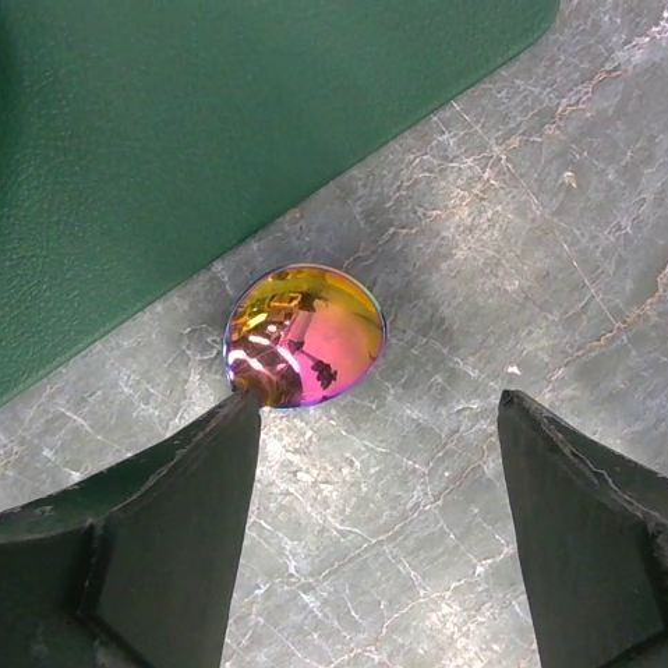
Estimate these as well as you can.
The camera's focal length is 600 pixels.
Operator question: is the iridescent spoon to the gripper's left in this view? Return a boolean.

true

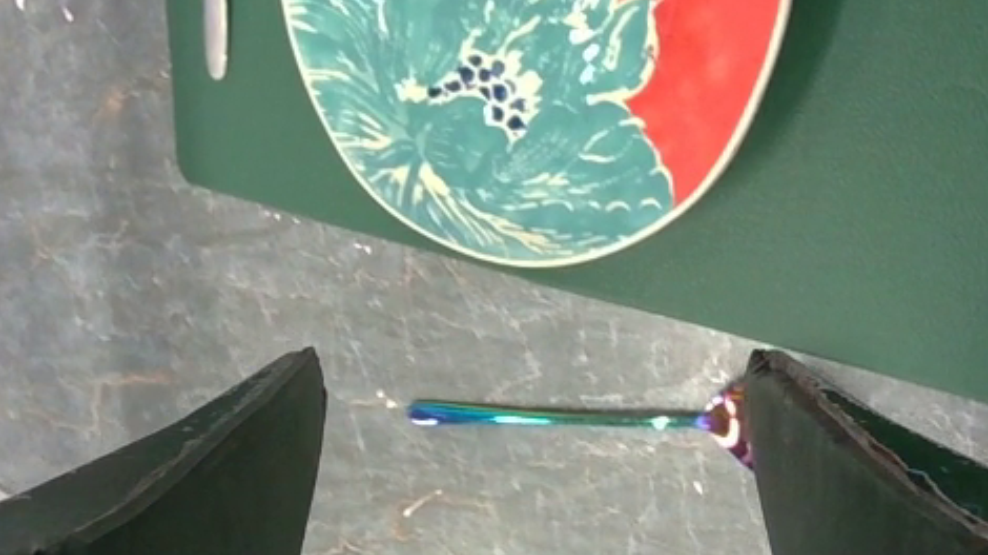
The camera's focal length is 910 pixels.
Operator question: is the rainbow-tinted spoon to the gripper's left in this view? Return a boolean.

true

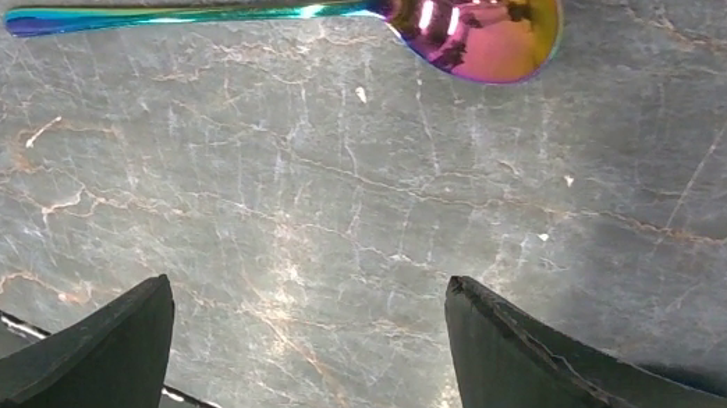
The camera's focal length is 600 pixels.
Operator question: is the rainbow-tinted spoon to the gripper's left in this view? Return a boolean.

false

